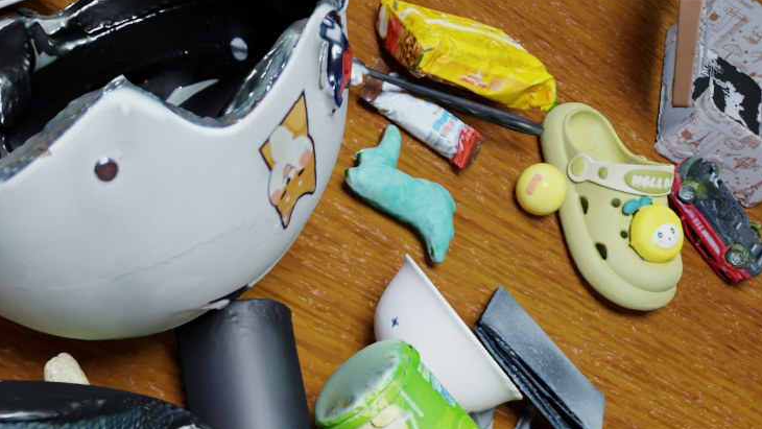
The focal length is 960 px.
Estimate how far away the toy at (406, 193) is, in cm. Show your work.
Edge pixels: (358, 151), (448, 249)
Real size ≈ 9.6 cm
Apparent size = sqrt((448 - 358)^2 + (249 - 151)^2) = 133 px
Depth = focal length * real size / apparent size = 960 * 9.6 / 133 = 69.3 cm
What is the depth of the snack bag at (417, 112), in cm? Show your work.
Edge pixels: (353, 70), (476, 155)
Real size ≈ 11.3 cm
Apparent size = sqrt((476 - 353)^2 + (155 - 70)^2) = 150 px
Depth = focal length * real size / apparent size = 960 * 11.3 / 150 = 72.3 cm
